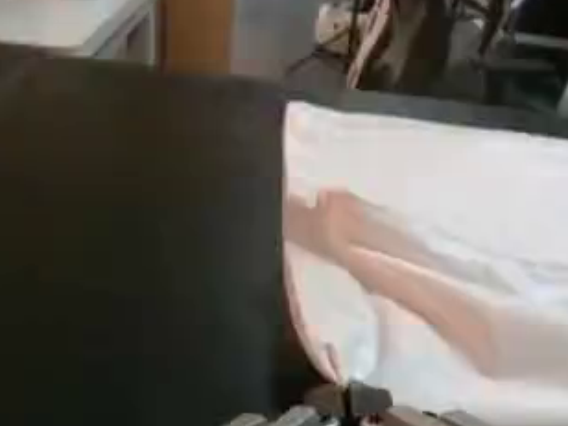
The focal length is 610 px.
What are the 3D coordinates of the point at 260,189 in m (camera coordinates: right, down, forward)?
(-0.014, -0.014, 0.380)

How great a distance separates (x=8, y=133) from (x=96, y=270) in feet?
0.563

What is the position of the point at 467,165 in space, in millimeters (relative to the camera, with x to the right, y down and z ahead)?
(133, -34, 438)

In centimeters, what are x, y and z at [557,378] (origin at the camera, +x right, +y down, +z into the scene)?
(11.3, 6.9, 24.2)

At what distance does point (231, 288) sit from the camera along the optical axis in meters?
0.287

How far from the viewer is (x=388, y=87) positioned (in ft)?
5.418

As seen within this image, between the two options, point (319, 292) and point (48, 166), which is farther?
point (48, 166)

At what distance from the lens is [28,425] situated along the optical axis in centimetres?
20.7

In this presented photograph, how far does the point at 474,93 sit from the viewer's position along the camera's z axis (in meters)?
1.544

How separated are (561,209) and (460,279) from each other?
14.5cm

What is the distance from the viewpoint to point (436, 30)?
1.519m

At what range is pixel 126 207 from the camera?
34.3 centimetres

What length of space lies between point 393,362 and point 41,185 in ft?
0.754

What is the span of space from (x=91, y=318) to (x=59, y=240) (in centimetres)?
6.6

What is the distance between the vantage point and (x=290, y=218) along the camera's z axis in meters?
0.334

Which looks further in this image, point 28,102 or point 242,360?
point 28,102

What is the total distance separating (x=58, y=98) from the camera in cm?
47.7

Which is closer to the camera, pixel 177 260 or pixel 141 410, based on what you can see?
pixel 141 410

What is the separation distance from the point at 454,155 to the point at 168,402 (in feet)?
1.005

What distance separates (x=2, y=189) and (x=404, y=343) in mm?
238

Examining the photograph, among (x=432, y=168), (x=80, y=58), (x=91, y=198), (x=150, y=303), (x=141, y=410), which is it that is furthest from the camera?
(x=80, y=58)

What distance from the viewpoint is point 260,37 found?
4.042 m

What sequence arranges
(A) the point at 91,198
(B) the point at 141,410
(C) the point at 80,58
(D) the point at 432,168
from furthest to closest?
(C) the point at 80,58 > (D) the point at 432,168 > (A) the point at 91,198 > (B) the point at 141,410
